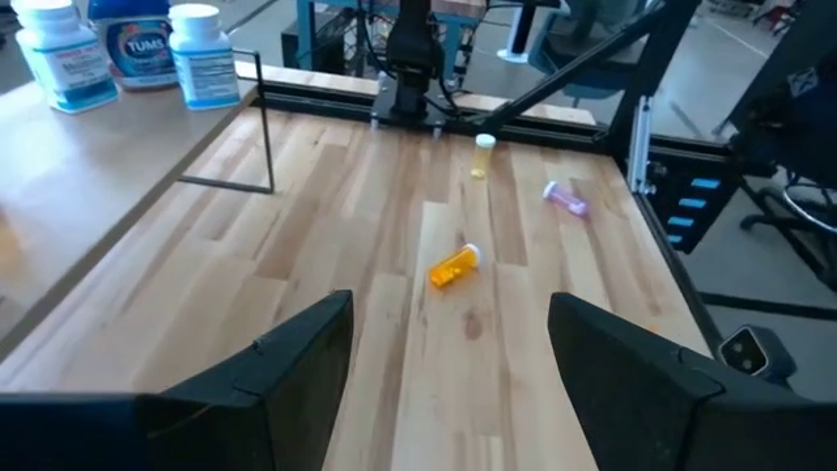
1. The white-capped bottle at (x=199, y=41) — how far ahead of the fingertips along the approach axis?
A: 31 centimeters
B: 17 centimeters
A
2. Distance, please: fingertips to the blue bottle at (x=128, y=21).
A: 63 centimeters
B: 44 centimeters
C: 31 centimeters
B
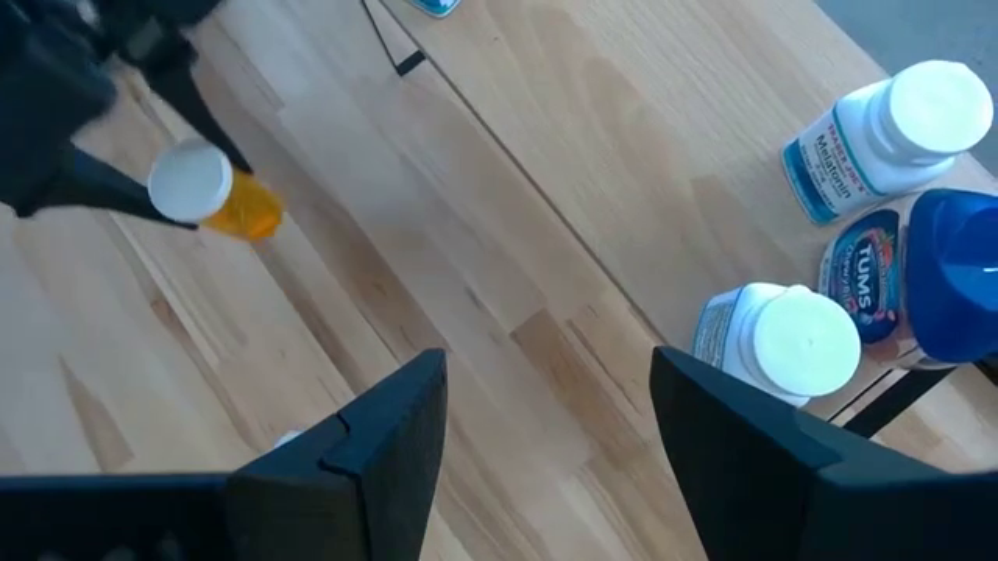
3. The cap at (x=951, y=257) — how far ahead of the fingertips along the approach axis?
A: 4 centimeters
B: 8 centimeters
B
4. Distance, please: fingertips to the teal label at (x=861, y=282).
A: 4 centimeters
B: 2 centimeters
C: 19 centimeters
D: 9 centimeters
C
